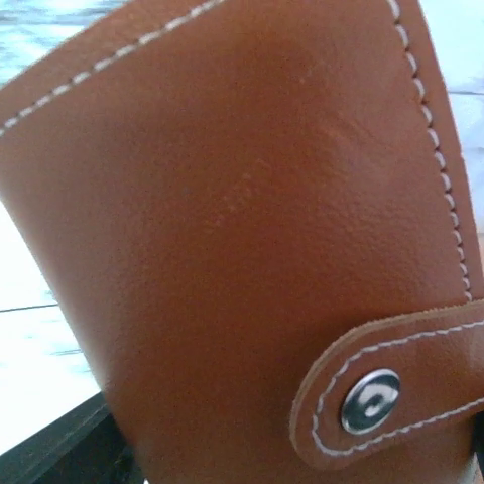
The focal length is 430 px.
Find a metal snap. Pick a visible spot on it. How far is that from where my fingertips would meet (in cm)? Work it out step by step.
Where the fingertips would meet: at (317, 399), depth ~ 9.5 cm
Metal snap: at (370, 402), depth ~ 6.5 cm
Forward = object depth - fingertip depth = 6.5 - 9.5 = -3.0 cm
Right of the fingertips ~ 0.7 cm
Down from the fingertips ~ -1.1 cm
Total distance = sqrt(forward**2 + right**2 + down**2) = sqrt((-3.0)**2 + 0.7**2 + (-1.1)**2) = 3.3 cm
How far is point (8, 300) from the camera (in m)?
0.094
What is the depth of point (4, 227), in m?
0.090
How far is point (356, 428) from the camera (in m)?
0.065
